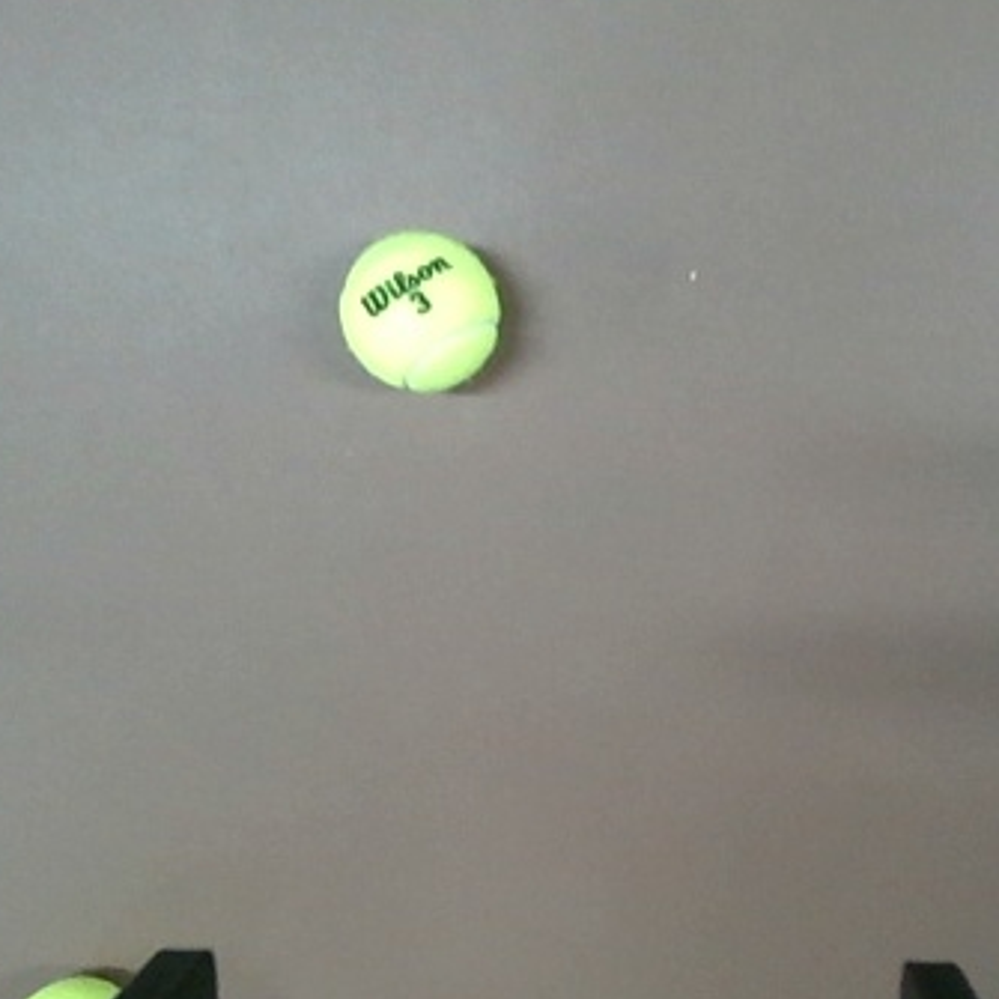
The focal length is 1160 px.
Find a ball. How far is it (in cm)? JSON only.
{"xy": [421, 308], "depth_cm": 48.2}
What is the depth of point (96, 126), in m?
0.526
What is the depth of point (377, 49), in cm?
51.6
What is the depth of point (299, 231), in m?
0.535
